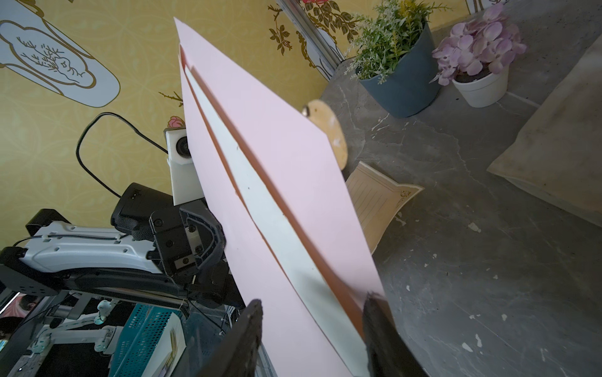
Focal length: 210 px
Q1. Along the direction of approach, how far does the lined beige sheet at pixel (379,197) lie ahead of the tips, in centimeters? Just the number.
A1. 28.6

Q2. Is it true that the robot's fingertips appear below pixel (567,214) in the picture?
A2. yes

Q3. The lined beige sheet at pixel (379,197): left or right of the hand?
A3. right

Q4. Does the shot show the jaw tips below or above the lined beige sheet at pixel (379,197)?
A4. below

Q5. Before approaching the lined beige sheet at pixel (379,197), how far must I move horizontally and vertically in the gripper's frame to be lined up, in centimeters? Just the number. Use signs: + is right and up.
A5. 13.1, -9.9

